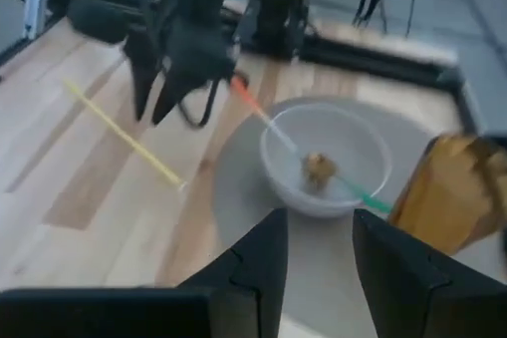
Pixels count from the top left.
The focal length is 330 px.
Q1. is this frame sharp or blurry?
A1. It's blurry, with soft edges across most of the scene.

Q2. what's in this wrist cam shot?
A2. A light bowl with a small brown item in it sits on a round grey mat on a wooden table, with thin sticks nearby, a yellowish-brown object at the right, black gripper fingers in front and dark robotic hardware behind.

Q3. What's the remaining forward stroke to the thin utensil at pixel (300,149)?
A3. About 12.7 in along the axis.

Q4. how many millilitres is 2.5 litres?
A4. 2.5 litres is 2500 millilitres.

